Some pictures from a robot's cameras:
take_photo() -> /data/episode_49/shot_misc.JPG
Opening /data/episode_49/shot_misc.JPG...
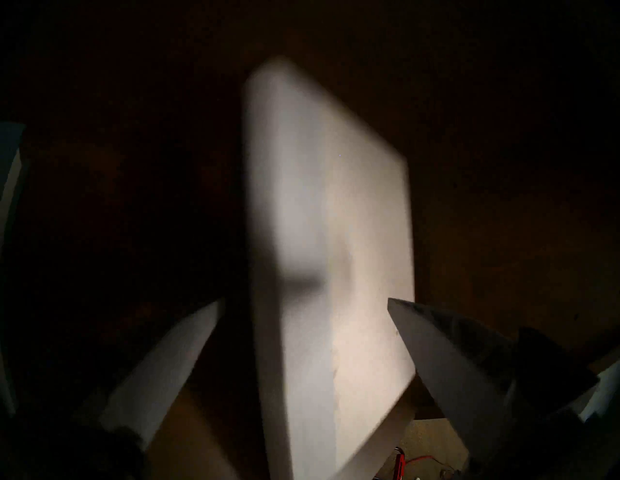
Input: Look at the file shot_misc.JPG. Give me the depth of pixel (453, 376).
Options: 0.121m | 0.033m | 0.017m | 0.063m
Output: 0.063m
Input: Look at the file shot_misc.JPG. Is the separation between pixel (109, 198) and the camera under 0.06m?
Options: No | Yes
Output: No
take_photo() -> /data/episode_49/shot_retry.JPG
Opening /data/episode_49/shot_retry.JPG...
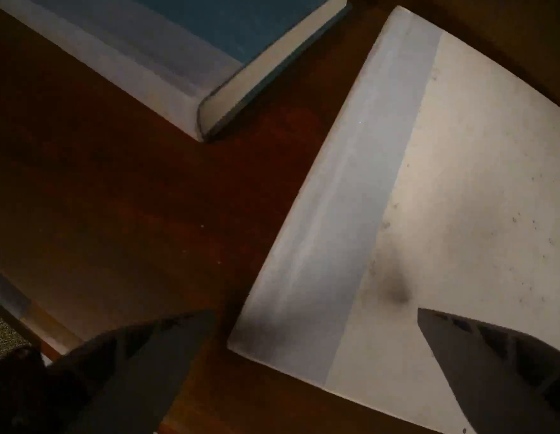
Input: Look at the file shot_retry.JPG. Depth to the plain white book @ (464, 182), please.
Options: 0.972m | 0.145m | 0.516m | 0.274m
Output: 0.145m
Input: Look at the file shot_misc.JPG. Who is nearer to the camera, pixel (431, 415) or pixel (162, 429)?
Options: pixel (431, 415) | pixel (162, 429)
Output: pixel (162, 429)
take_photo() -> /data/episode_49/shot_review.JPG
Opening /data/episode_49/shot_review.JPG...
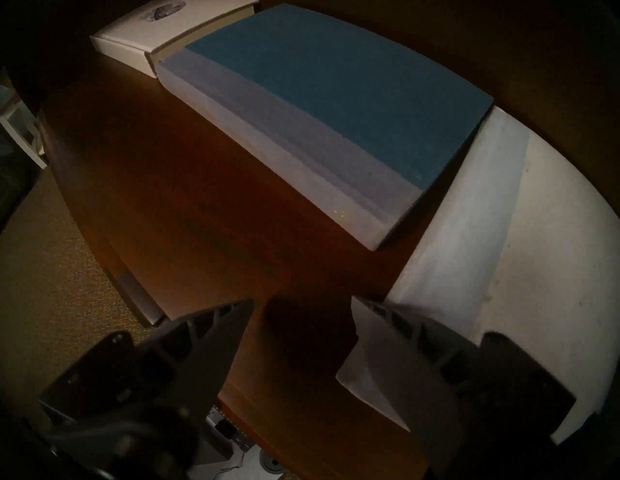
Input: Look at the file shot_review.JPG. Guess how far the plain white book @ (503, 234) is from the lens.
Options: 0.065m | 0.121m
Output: 0.121m
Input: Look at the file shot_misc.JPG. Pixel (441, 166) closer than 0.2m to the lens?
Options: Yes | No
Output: No
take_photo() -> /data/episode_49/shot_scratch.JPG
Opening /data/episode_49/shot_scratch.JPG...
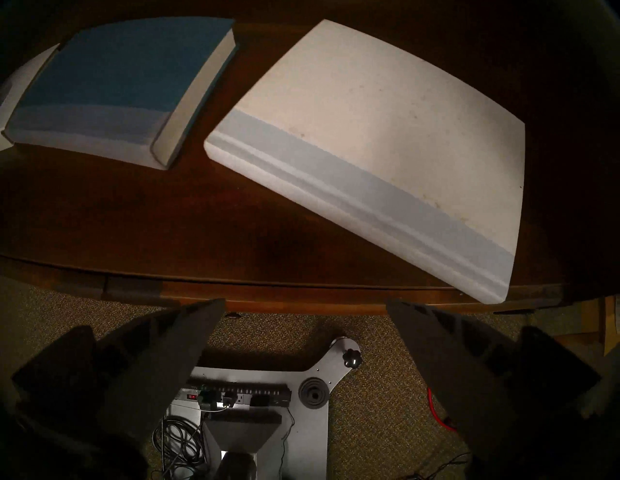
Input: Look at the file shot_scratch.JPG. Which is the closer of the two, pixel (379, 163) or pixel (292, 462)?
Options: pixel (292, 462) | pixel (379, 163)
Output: pixel (379, 163)
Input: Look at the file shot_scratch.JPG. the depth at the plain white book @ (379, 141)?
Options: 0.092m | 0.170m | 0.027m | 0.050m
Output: 0.170m
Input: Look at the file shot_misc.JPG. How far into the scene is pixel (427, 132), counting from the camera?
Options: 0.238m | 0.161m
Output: 0.238m
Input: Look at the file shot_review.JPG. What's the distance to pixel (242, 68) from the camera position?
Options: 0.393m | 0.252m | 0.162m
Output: 0.162m
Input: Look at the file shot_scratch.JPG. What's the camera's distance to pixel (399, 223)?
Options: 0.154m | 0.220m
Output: 0.154m
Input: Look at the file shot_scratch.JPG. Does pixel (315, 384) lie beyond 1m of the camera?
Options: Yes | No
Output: No
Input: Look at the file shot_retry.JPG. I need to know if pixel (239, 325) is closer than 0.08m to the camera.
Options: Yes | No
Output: No
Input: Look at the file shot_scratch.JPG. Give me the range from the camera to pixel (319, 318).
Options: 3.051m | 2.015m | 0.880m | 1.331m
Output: 0.880m
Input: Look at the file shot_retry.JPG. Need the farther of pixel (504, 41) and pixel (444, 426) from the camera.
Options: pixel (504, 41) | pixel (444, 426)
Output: pixel (504, 41)
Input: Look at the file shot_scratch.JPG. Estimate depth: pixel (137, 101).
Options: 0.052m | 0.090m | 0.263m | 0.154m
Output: 0.154m
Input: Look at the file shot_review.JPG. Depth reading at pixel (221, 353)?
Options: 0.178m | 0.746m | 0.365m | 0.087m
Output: 0.087m
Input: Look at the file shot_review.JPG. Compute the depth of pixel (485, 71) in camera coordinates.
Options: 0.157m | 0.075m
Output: 0.157m
